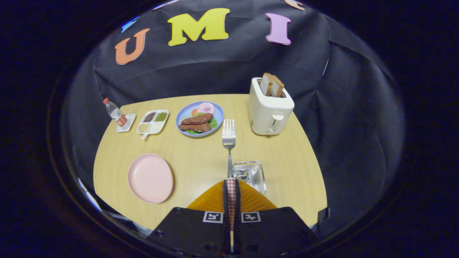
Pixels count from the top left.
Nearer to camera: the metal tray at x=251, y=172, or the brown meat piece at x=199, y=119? The metal tray
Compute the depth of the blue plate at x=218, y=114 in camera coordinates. 49.0 centimeters
